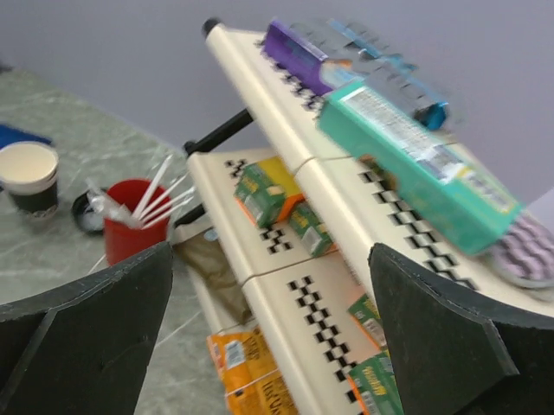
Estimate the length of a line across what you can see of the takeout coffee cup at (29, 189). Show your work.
True span ≈ 13.7 cm
Edges: (29, 142), (29, 218)
Span in the image = 218 − 142 = 76 px
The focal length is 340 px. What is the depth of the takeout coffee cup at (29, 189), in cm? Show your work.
Distance = focal length × true span ÷ span in the image = 340 × 13.7 ÷ 76 = 61.3 cm
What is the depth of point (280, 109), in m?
0.332
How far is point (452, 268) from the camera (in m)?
0.277
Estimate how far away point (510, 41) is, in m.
0.493
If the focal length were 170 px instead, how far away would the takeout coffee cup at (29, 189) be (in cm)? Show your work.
Distance = focal length × true span ÷ span in the image = 170 × 13.7 ÷ 76 = 30.6 cm
